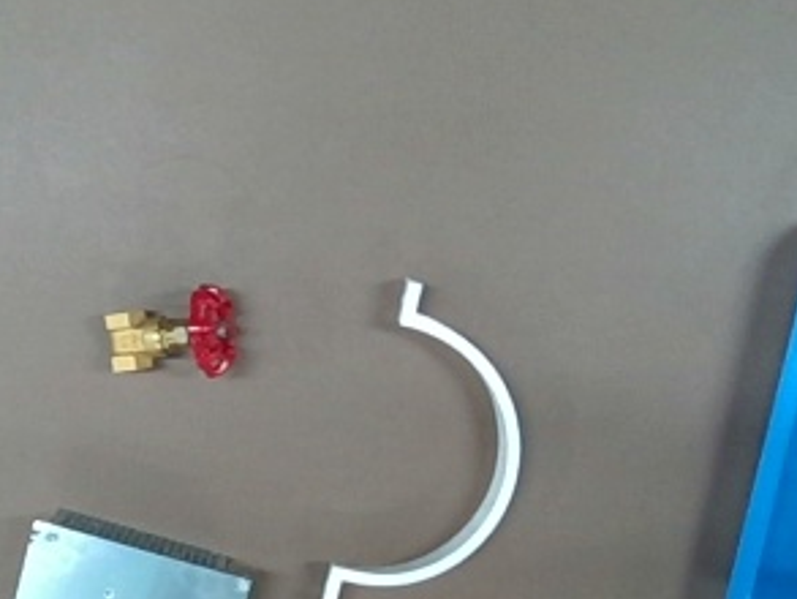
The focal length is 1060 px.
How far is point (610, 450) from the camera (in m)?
0.636
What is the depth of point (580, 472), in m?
0.638
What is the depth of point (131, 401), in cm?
63.2
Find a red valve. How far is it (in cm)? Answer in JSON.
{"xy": [213, 330], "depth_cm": 58.2}
